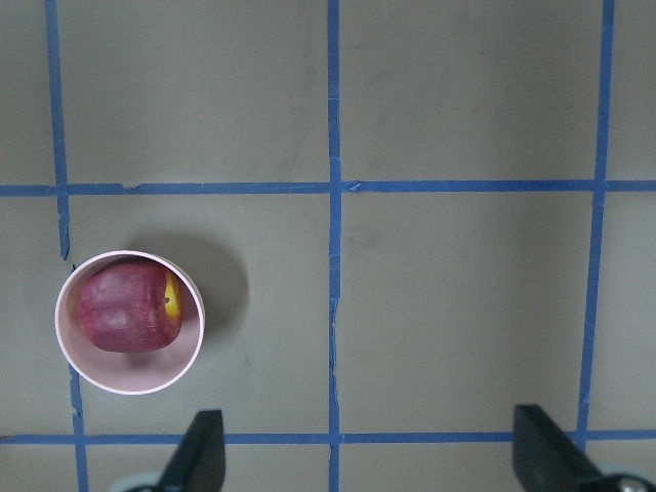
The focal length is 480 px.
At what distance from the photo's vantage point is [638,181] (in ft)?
1.385

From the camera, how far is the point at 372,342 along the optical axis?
440 millimetres

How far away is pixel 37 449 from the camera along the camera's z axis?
45.3cm

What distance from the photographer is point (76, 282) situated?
0.380 metres

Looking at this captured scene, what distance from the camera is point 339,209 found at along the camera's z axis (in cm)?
42.4

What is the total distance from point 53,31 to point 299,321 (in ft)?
1.078

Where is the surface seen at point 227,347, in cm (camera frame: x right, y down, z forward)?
(-9.5, 9.3, 44.1)

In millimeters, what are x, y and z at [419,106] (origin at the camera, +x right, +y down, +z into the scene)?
(78, -123, 412)

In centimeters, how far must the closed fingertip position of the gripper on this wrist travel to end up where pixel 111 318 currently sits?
27.5

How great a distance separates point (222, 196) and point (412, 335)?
214 mm

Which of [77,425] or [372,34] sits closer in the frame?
[372,34]

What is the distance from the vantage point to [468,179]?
0.421 m

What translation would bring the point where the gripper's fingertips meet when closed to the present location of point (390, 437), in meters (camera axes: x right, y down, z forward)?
(0.045, 0.122, 0.291)

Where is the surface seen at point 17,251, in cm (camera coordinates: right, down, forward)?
(-28.1, 0.4, 42.8)

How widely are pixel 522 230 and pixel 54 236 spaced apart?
1.376 feet

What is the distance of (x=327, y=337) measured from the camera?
1.442 feet

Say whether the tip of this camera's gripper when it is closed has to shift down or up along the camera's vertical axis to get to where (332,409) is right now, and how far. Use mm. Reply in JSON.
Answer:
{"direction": "down", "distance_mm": 95}

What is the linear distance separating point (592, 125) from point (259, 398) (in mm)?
388

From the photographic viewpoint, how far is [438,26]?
1.325 feet

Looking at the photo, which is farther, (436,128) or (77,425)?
(77,425)

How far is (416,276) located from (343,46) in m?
0.210

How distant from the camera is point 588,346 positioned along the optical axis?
1.449 feet

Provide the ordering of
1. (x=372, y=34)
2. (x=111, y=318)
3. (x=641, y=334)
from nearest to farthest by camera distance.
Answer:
(x=111, y=318) < (x=372, y=34) < (x=641, y=334)

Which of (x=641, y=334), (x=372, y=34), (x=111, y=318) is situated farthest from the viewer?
(x=641, y=334)

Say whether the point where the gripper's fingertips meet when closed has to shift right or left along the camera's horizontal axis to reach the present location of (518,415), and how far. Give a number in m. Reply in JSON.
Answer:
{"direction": "right", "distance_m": 0.044}

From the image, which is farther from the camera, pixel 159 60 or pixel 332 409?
pixel 332 409

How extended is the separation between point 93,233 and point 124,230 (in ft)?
0.092
